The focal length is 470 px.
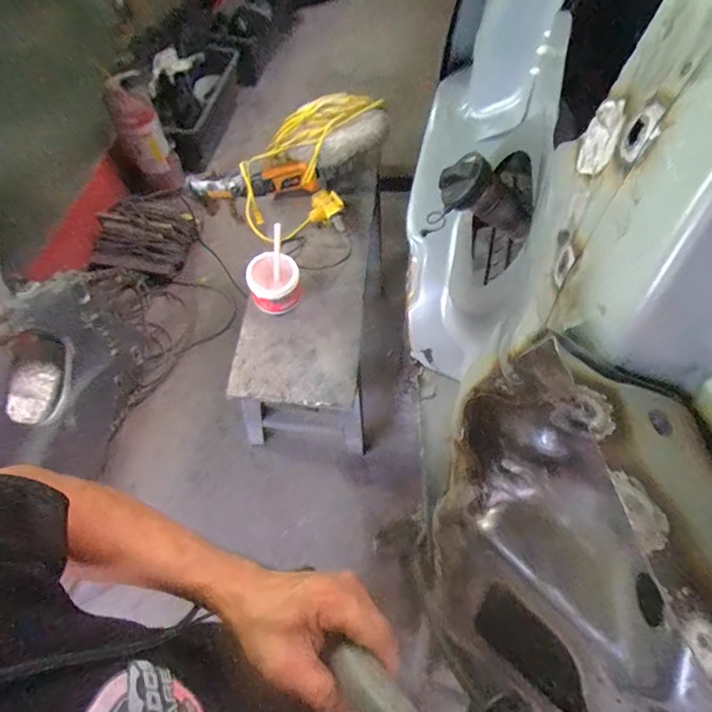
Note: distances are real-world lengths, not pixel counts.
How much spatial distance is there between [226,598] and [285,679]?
0.254 ft

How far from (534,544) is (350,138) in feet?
2.87

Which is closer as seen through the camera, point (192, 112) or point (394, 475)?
point (394, 475)

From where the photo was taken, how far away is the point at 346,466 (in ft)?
4.65

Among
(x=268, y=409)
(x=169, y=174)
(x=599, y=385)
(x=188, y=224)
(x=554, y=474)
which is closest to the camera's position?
(x=599, y=385)

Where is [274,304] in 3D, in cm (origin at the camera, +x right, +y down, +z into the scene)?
(-16.7, -10.5, 94.9)

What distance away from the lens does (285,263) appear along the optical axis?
3.175 ft

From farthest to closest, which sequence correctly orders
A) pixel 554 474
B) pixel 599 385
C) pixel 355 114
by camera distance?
pixel 355 114, pixel 554 474, pixel 599 385

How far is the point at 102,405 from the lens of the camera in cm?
142.5

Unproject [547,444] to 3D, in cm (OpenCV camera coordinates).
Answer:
(14.7, 6.8, 35.7)

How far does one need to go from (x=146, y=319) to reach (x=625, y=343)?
5.647ft

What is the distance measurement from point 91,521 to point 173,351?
1329 mm

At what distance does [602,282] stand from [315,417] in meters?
1.06

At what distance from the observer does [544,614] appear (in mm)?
438

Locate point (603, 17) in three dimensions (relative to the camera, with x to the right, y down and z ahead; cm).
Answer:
(27.9, -38.3, 52.5)

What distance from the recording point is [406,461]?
138.9 centimetres

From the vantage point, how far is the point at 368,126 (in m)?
1.04

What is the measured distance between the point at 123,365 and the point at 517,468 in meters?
1.41

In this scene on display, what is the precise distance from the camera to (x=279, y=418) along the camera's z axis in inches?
49.29

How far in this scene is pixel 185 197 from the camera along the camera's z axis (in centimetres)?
174.8

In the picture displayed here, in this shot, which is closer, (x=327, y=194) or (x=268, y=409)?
(x=327, y=194)

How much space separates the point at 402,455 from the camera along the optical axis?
1.40m
